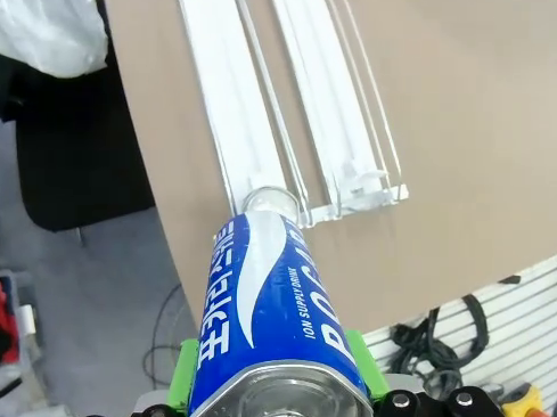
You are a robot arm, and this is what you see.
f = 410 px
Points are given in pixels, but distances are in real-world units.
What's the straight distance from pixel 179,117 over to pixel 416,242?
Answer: 0.342 m
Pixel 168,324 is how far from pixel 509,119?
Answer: 1.258 m
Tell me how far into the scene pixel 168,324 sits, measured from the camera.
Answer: 1.393 m
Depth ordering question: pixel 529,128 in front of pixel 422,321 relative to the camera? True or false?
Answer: True
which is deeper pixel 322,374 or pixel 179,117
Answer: Pixel 179,117
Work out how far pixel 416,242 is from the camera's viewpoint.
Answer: 0.515 m
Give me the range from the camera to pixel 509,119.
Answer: 0.528 m
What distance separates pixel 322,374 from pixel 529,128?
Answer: 0.585 m
